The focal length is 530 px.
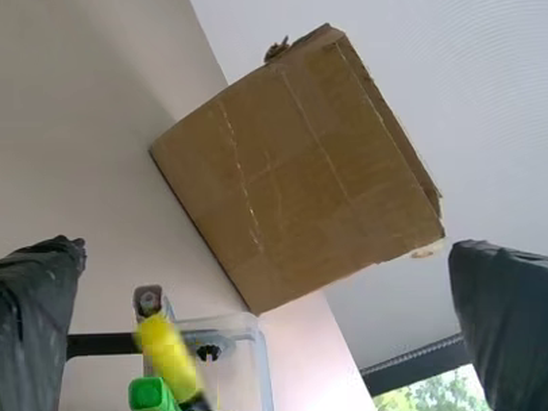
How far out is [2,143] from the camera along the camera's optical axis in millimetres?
236

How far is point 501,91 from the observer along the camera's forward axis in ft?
2.601

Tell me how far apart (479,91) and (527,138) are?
0.329 ft

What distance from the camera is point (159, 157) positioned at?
0.359m

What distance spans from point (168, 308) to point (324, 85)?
21.5 cm

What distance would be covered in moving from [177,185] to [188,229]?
3.5 centimetres

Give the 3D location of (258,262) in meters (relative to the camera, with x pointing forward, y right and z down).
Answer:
(0.359, -0.011, 0.039)

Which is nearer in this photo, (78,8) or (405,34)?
(78,8)

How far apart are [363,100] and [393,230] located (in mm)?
81

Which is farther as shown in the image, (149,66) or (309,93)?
(149,66)

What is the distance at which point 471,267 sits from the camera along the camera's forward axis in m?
0.097

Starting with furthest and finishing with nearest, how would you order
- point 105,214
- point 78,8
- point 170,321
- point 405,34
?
1. point 405,34
2. point 78,8
3. point 105,214
4. point 170,321

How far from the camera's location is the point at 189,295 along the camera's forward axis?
0.349m

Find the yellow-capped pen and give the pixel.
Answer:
(189,398)

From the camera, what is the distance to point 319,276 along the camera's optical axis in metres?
0.357

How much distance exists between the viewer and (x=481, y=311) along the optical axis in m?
0.091

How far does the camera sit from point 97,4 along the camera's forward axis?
0.402 meters

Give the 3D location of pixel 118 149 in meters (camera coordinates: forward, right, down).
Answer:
(0.341, -0.102, -0.037)
